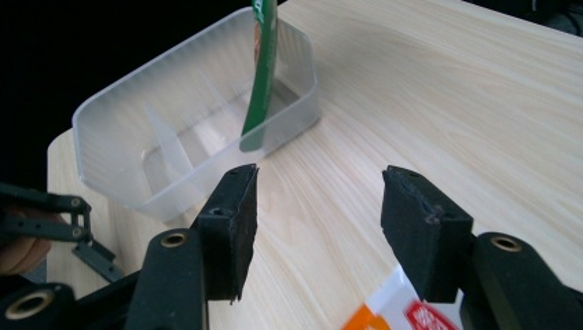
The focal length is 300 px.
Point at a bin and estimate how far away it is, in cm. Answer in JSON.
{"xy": [139, 138], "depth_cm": 37.2}
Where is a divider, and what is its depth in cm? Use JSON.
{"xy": [169, 146], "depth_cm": 37.4}
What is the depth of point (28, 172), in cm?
92.8
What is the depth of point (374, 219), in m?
0.257
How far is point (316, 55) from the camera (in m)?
0.415
